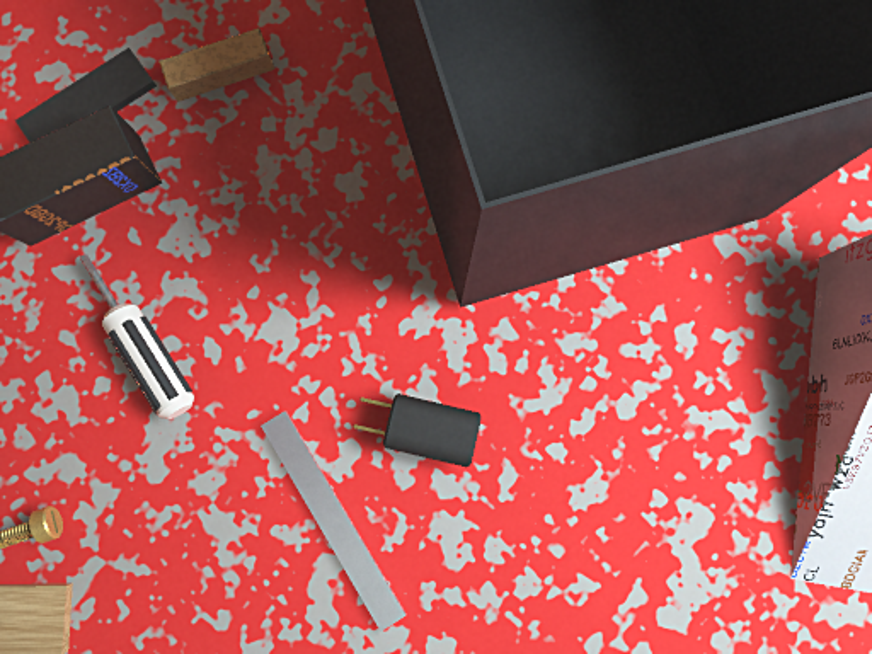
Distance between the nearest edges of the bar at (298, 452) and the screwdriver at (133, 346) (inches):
1.3
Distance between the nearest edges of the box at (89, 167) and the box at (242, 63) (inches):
1.0
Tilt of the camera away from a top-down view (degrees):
9
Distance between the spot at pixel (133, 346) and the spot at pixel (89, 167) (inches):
3.3
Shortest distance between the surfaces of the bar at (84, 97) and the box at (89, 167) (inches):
0.4
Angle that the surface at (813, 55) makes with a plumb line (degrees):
0
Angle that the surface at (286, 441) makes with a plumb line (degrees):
90
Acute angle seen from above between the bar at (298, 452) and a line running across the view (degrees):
58
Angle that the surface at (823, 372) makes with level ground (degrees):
90
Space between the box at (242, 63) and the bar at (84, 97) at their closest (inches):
0.3
